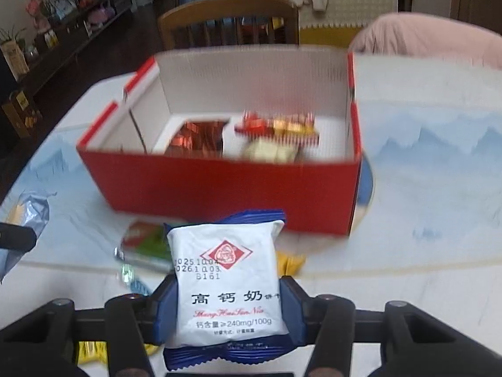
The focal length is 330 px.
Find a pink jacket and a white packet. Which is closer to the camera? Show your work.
Pink jacket: at (398, 33), depth ≈ 66.7 cm
White packet: at (224, 264), depth ≈ 14.1 cm
Comparison: 14.1 < 66.7
Closer to the camera: white packet
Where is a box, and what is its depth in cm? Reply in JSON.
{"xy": [179, 87], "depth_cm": 46.5}
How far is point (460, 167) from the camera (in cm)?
35.2
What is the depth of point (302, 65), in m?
0.395
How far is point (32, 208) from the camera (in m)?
0.219
